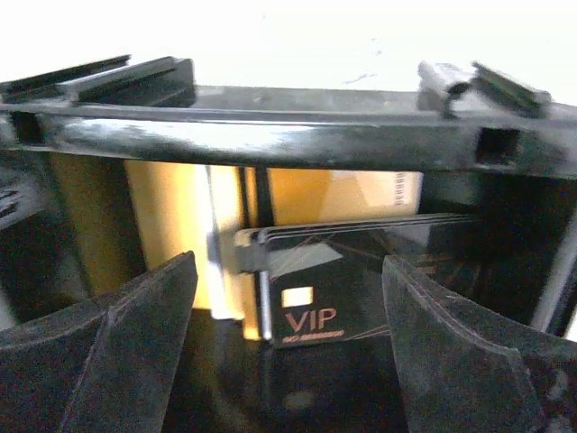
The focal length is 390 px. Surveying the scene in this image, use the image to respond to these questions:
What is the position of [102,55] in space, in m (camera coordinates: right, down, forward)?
(-0.088, -0.076, 0.187)

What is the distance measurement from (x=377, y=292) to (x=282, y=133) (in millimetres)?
104

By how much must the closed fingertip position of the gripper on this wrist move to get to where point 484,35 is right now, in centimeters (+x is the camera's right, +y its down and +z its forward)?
(8.0, -9.1, 0.4)

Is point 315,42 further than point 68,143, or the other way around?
point 315,42

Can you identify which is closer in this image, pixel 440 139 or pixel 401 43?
pixel 440 139

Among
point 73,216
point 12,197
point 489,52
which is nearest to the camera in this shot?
point 12,197

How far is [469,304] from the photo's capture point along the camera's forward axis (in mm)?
95

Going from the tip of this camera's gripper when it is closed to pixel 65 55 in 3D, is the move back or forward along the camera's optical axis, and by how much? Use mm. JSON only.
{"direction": "forward", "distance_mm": 41}

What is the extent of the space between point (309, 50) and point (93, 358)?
0.466 ft

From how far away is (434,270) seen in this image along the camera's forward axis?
6.01 inches

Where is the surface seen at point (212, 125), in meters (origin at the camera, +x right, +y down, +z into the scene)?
(-0.014, -0.017, 0.073)

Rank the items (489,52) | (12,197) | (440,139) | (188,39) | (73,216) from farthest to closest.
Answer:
(188,39), (489,52), (73,216), (12,197), (440,139)

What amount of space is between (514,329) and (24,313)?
5.29 inches

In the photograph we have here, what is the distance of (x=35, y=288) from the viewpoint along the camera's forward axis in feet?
0.394

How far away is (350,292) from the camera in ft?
0.513

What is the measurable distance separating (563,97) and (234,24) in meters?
0.141

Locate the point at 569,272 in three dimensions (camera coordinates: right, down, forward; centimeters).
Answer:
(7.9, 1.6, 10.7)

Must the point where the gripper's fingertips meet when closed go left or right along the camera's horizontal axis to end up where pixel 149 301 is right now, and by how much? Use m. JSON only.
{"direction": "left", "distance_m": 0.037}

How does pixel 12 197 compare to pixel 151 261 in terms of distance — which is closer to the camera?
pixel 12 197

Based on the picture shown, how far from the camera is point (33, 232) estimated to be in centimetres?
11.2

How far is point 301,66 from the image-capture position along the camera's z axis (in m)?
0.170

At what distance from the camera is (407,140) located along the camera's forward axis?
7.0 centimetres

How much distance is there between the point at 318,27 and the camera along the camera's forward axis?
166 millimetres

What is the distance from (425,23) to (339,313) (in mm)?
124

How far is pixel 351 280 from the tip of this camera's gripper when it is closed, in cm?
2.7

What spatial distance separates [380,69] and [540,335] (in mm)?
124

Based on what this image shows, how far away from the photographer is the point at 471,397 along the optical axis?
70mm
